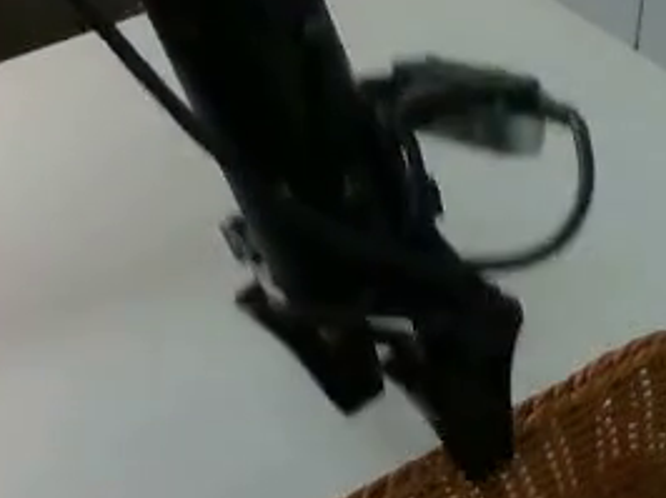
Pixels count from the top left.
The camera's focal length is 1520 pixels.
Prompt: Please report the distance between the lens and point <632, 384>.
Response: 25.6 inches.

Prompt: I'm trying to figure out how much farther back point <153, 414> is than point <143, 76>. Any idea?
Response: 7.3 inches.

Prompt: Estimate, in the real 3D scene, the distance from point <96, 176> to point <294, 131>.
Response: 14.6 inches.

